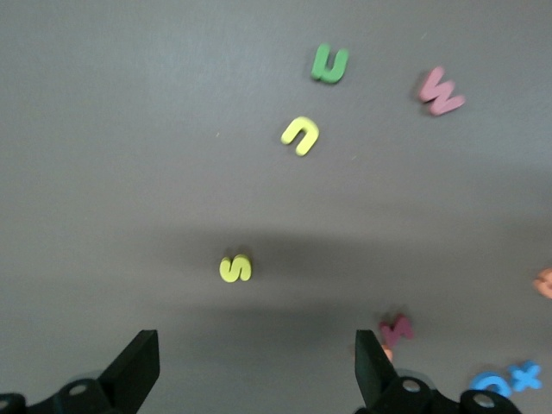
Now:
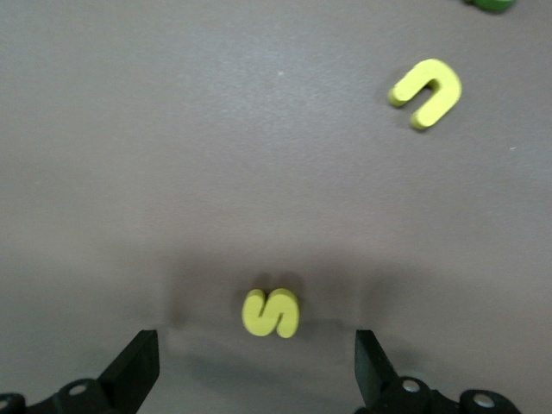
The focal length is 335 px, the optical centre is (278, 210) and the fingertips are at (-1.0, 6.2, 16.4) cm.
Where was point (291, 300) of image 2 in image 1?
[246, 259]
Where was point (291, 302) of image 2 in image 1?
[245, 260]
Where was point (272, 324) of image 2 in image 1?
[237, 274]
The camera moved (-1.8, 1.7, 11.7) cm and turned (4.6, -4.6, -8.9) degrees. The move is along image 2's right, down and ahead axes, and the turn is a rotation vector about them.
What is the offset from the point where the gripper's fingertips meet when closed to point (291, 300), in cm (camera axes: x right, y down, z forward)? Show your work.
In image 1: (246, 259)
Lens distortion: small
Without the rotation = (246, 259) rotated by (-4.6, 4.6, 8.9) degrees = (263, 283)
Disparity in x = 263 - 291 = -28 px
Pixels from centre = 263 - 278 = -15 px
Depth = (focal length × move right - pixels from centre × move ahead) / disparity = (335 × (-1.8) - (-15) × 11.7) / (-28) = (-603 - (-175.5)) / (-28) = -427.5 / (-28) = 15.3 cm
Right of the camera = (x - centre x) × depth / focal length = (291 - 278) × 15.3 / 335 = 0.6 cm
Down from the camera = (y - centre y) × depth / focal length = (300 - 210) × 15.3 / 335 = 4.1 cm
From the fingertips = (right, down, depth) - fingertips = (0.6, 4.1, 15.3) - (-1.0, 6.2, 16.4) = (1.6, -2.1, -1.1) cm
Between the fingers? no
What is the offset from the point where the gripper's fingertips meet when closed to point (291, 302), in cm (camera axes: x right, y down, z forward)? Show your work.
In image 1: (245, 260)
Lens distortion: small
Without the rotation = (245, 260) rotated by (-4.6, 4.6, 8.9) degrees = (262, 284)
Disparity in x = 262 - 291 = -29 px
Pixels from centre = 262 - 278 = -16 px
Depth = (focal length × move right - pixels from centre × move ahead) / disparity = (335 × (-1.8) - (-16) × 11.7) / (-29) = (-603 - (-187.2)) / (-29) = -415.8 / (-29) = 14.3 cm
Right of the camera = (x - centre x) × depth / focal length = (291 - 278) × 14.3 / 335 = 0.6 cm
Down from the camera = (y - centre y) × depth / focal length = (302 - 210) × 14.3 / 335 = 3.9 cm
From the fingertips = (right, down, depth) - fingertips = (0.6, 3.9, 14.3) - (-1.0, 6.2, 16.4) = (1.6, -2.3, -2.1) cm
Between the fingers? no
